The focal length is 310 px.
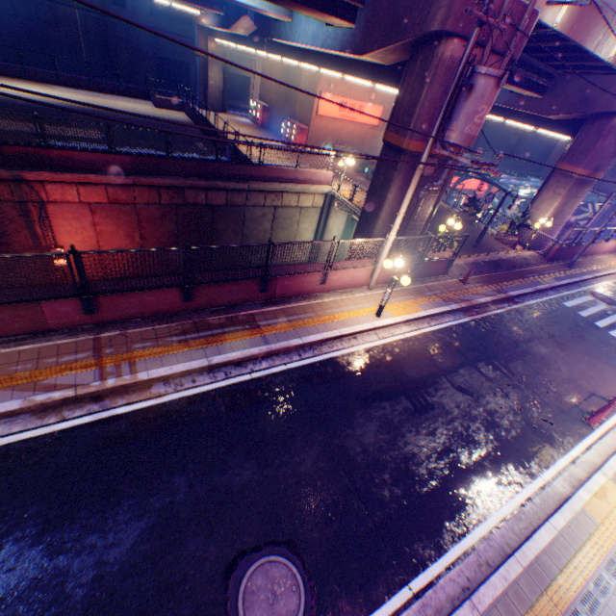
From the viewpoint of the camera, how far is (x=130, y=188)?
15672 millimetres

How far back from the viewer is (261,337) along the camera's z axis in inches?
352

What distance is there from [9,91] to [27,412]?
96.1ft

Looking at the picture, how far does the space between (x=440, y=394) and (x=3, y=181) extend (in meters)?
19.3

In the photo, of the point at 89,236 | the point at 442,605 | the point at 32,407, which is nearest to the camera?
the point at 442,605

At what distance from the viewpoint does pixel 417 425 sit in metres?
7.98

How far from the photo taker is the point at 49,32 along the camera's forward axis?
105 feet

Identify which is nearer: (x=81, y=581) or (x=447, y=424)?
(x=81, y=581)

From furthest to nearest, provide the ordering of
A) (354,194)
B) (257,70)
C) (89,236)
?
(257,70)
(354,194)
(89,236)

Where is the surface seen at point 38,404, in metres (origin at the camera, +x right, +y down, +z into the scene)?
(-5.42, 1.94, 6.19)

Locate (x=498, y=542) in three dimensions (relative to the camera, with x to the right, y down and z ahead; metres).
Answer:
(3.83, 4.72, 6.20)

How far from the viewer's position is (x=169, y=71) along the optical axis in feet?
135

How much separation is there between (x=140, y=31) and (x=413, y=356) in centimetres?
4730

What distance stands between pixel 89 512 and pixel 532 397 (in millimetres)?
11736

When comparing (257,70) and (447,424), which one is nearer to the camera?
(447,424)

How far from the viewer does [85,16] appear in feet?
109

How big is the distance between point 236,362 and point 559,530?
8.08 meters

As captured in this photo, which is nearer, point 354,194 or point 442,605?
point 442,605

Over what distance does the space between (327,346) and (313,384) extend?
1567 mm

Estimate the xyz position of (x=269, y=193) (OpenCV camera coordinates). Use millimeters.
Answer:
(-2454, -7181, 19391)

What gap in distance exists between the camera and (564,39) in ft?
40.3

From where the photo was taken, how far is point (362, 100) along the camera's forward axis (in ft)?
88.0

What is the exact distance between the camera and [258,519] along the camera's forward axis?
5637mm
